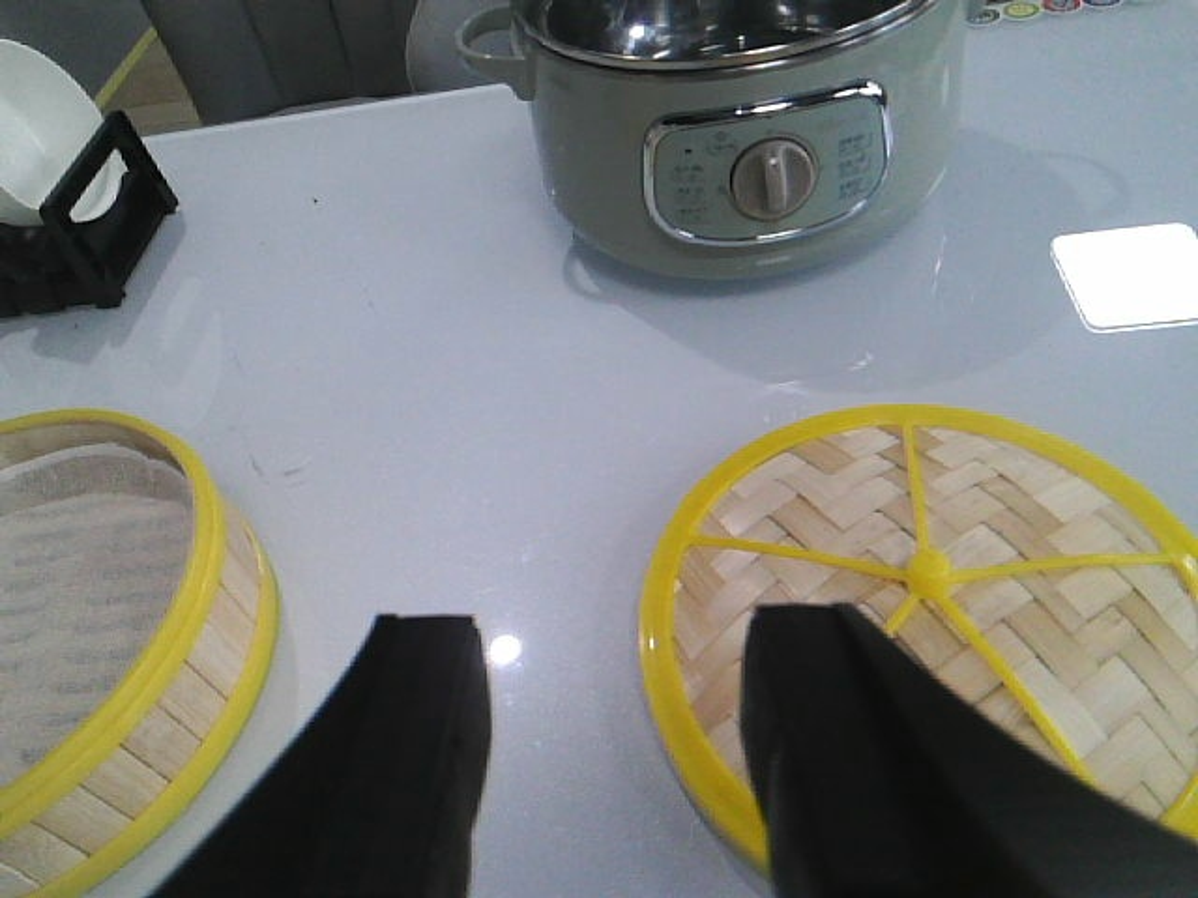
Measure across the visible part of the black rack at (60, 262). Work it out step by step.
Actual size ≈ 7.7 cm
Edge pixels: (46, 200), (127, 278)
Size in pixels = sqrt((127 - 46)^2 + (278 - 200)^2) = 112 px
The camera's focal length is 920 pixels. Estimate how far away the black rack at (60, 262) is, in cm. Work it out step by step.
Depth = focal length * actual size / size in pixels = 920 * 7.7 / 112 = 63.2 cm
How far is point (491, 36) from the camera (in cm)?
54.2
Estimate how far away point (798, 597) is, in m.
0.354
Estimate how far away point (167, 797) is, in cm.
36.2
